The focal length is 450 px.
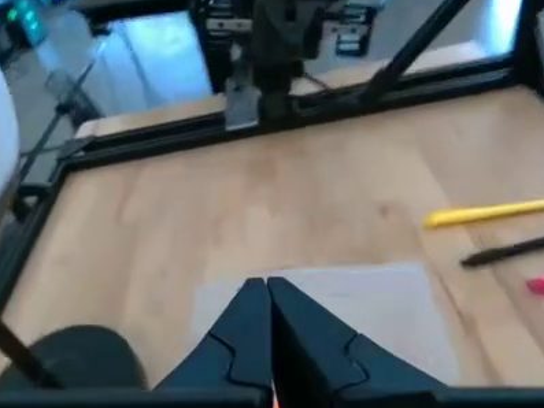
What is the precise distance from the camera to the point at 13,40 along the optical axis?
12.644ft

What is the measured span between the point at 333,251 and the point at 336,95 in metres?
0.314

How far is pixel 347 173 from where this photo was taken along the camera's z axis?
1.953 ft

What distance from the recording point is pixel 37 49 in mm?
3652

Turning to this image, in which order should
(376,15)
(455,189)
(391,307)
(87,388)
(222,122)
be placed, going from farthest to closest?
(222,122) > (455,189) > (376,15) > (391,307) > (87,388)

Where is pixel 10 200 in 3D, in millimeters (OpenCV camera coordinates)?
(-143, -2, 228)

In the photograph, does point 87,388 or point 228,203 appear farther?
point 228,203

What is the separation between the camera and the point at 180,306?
1.533 ft

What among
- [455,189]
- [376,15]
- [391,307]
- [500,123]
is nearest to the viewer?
[391,307]

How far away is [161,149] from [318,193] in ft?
0.926

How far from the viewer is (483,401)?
37 millimetres

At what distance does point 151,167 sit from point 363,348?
0.655m

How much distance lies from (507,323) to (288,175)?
310 mm

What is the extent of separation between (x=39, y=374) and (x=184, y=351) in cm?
13.3

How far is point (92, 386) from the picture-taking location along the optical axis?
375mm

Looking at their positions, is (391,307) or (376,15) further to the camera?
(376,15)

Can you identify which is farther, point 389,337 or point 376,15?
point 376,15

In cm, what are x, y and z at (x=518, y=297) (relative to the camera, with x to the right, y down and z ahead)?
(21.9, 8.4, 42.0)

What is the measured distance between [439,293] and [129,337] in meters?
0.308

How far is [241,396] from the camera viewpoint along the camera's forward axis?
0.117 feet

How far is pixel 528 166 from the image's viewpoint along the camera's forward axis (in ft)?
1.806

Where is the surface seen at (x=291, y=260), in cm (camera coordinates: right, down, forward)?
(2.0, 6.3, 49.3)

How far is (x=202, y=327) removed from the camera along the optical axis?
44.1cm
